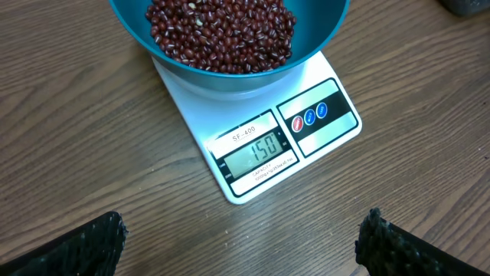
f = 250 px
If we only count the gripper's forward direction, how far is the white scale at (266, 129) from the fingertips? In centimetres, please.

13.7 cm.

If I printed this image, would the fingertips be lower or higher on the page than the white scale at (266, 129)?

The fingertips are lower in the image.

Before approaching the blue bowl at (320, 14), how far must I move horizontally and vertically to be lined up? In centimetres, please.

6.1 cm to the right and 7.5 cm up to line up with the blue bowl.

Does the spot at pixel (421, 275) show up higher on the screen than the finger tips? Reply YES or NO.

NO.

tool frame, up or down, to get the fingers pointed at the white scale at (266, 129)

In the end effector's frame, pointing straight at the white scale at (266, 129) requires the gripper to move down.

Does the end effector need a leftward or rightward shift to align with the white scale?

I'm going with right.

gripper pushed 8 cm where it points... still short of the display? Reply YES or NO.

YES

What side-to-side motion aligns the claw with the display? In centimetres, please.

Approximately 0.6 cm to the right.

